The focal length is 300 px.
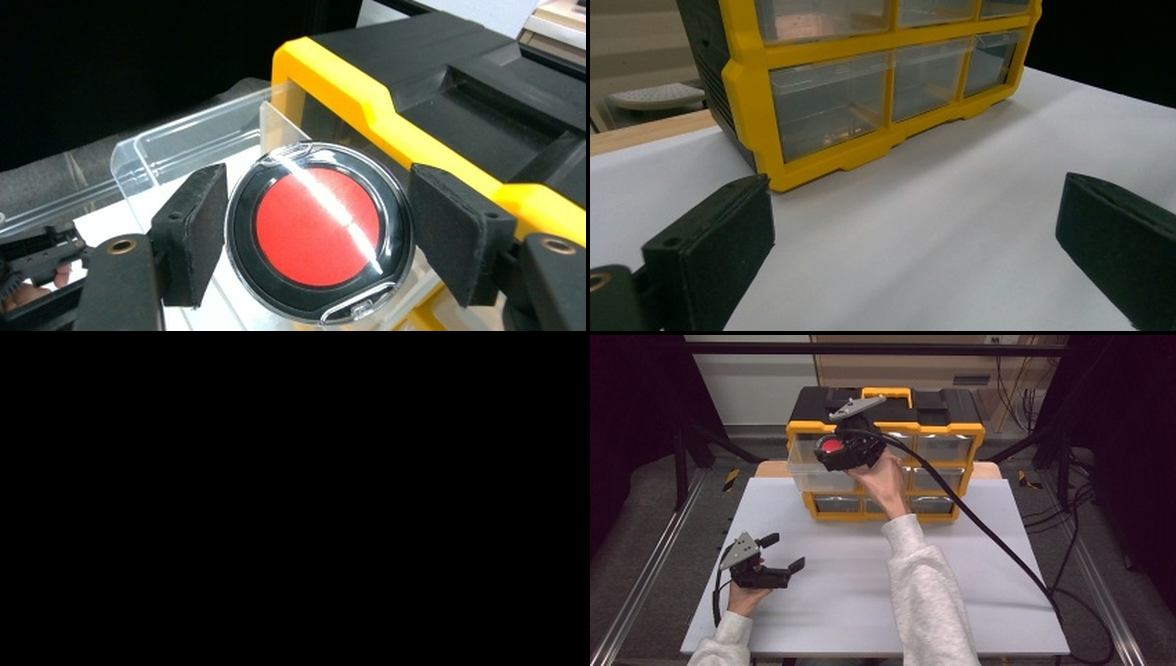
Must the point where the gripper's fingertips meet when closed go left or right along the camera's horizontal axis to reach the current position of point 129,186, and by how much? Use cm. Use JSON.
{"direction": "left", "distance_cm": 7.6}

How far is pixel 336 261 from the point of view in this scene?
7.7cm

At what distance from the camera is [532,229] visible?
9.5cm

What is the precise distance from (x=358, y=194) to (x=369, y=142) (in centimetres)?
7.0

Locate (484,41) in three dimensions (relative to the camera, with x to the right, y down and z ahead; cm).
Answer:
(12.3, -7.9, 19.2)

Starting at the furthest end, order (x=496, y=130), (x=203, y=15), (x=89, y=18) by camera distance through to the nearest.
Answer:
(x=203, y=15) > (x=89, y=18) > (x=496, y=130)

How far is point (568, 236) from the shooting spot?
8.9 cm

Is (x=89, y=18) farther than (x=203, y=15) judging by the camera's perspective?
No

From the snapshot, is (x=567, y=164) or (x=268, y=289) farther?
(x=567, y=164)

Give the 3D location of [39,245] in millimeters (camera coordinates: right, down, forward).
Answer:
(-217, 69, 256)

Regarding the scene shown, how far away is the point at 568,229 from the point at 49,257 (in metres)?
0.334

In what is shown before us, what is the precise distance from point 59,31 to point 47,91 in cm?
24.0

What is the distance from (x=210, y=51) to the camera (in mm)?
1422

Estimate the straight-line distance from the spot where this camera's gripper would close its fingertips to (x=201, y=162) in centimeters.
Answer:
7.7

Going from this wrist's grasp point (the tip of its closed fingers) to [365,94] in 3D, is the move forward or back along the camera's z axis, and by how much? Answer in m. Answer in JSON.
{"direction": "forward", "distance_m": 0.019}

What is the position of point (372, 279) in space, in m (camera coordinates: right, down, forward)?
(0.020, 0.028, 0.074)

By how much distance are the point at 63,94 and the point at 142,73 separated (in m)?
0.292

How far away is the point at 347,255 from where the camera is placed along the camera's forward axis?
0.255 ft

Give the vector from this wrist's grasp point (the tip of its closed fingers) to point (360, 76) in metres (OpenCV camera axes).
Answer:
(0.023, -0.048, 0.028)

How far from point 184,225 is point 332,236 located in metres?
0.038

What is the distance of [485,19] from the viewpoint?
1094mm

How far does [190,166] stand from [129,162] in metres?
0.035

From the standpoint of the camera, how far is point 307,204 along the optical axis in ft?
0.281

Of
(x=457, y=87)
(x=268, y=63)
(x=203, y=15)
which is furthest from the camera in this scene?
(x=268, y=63)

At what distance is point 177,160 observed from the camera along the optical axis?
15.0cm

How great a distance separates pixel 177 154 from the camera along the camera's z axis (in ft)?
0.487

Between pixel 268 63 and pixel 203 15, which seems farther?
pixel 268 63
